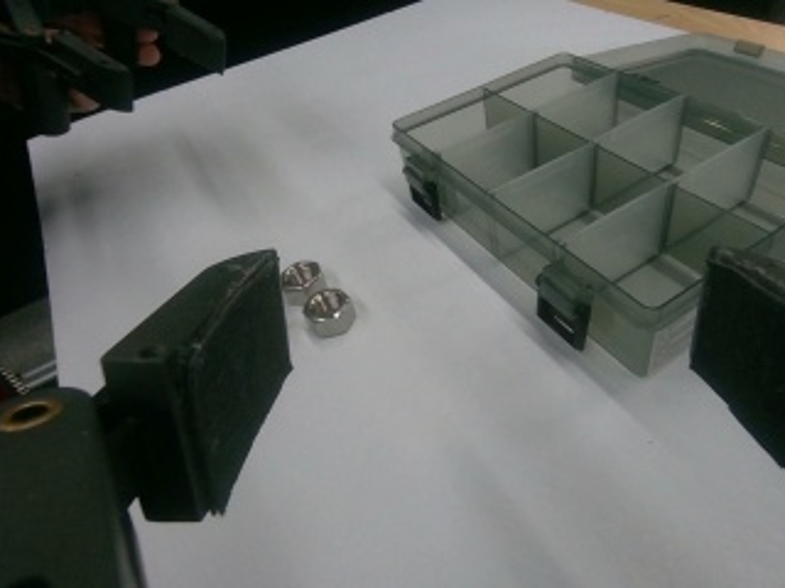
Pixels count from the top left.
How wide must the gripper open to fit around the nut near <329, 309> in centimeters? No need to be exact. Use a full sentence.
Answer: The span of the nut near <329, 309> from edge to edge is 2 centimetres.
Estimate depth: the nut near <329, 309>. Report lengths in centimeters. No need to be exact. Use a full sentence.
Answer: From where the picture was taken, the nut near <329, 309> is about 25 centimetres away.
